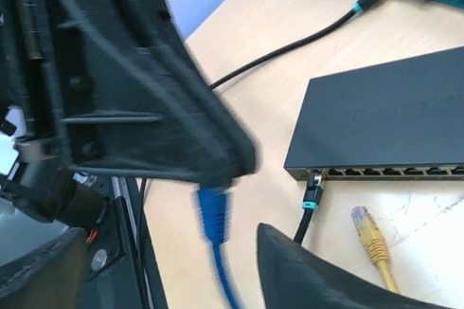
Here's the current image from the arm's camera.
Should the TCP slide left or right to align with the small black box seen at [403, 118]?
right
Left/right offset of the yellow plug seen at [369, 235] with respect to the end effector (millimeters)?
139 to the right
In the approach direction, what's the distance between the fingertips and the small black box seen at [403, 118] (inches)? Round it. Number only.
5
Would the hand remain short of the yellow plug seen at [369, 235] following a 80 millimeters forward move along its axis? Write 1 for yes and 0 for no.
0
